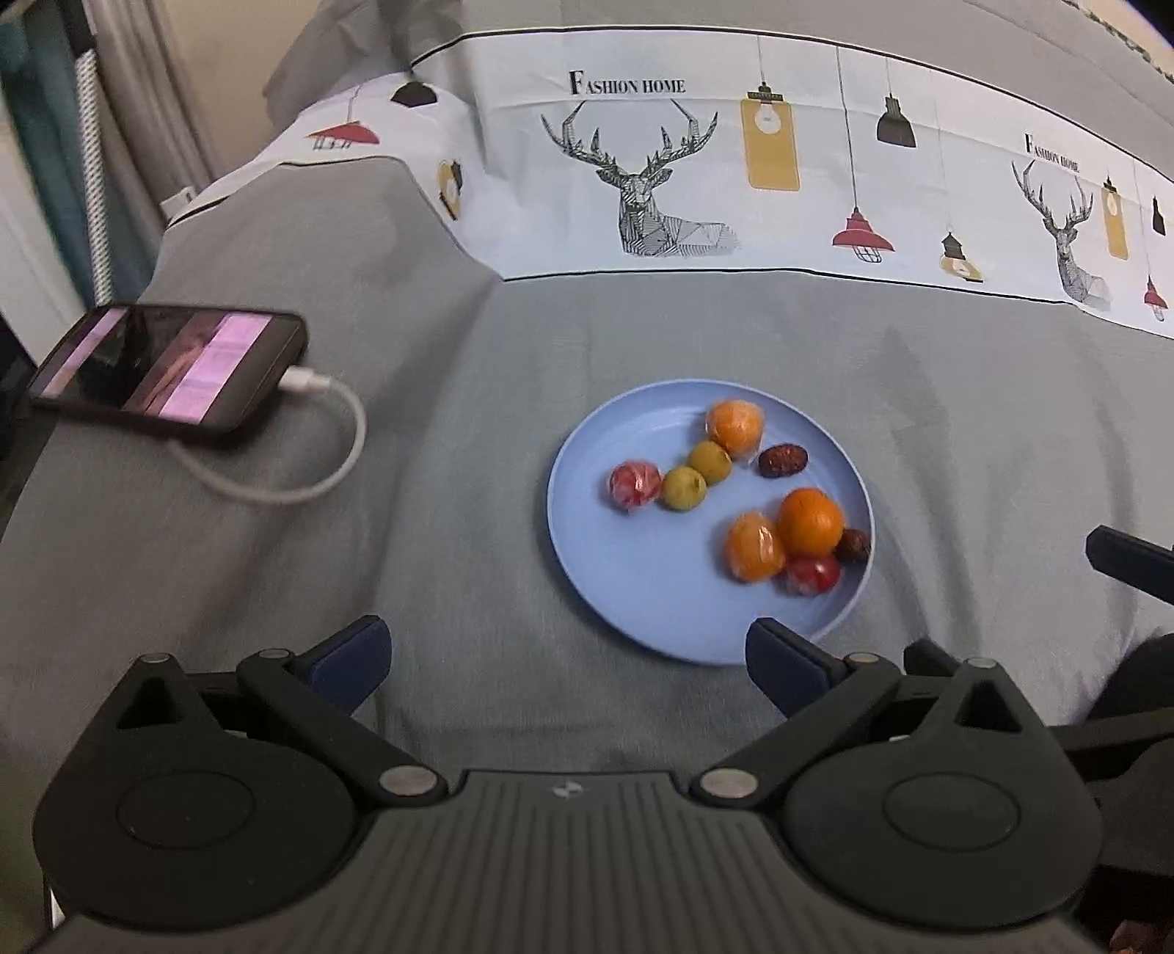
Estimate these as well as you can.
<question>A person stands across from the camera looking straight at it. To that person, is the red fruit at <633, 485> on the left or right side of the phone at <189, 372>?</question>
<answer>left</answer>
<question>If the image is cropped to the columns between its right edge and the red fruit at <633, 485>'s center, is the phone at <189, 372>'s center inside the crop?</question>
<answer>no</answer>
